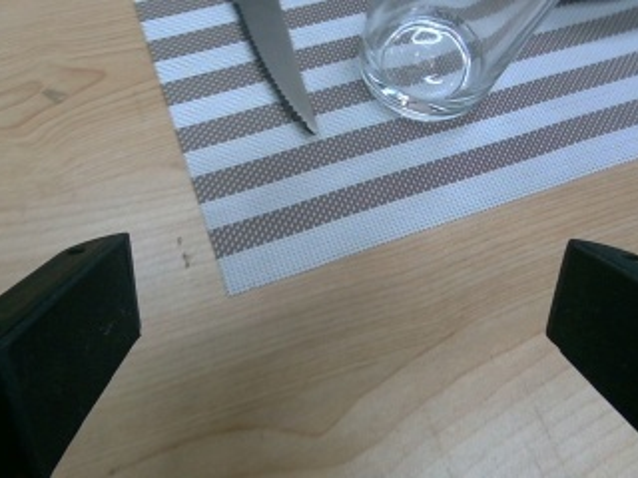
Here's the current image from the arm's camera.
- Tell me how far it is between the striped woven placemat at <399, 180> and point <521, 202>. Use inches. Digits only.
= 1.9
- Estimate the camera's range to point <319, 375>. Use inches. Digits only.
= 5.8
- Point <337, 263> or point <631, 70>, which one's closer?
= point <337, 263>
- The striped woven placemat at <399, 180> — depth? Use inches. Digits only.
= 6.8
- distance from camera to point <521, 202>? Use inches. Digits only.
= 6.9
- What distance separates point <246, 210> from the camera? Use inches. Digits only.
= 6.4
